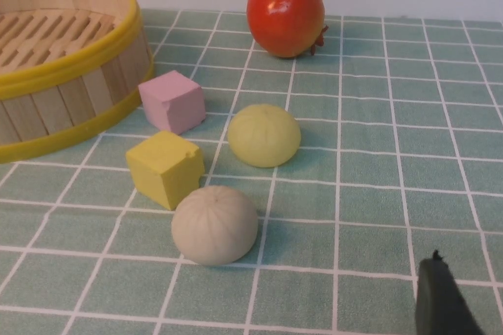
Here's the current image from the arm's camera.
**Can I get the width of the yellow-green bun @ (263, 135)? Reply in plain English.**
Around 2.2 inches, I'd say.

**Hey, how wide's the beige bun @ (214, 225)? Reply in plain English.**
About 2.0 inches across.

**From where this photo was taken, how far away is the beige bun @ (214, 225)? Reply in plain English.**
Estimated at 10.1 inches.

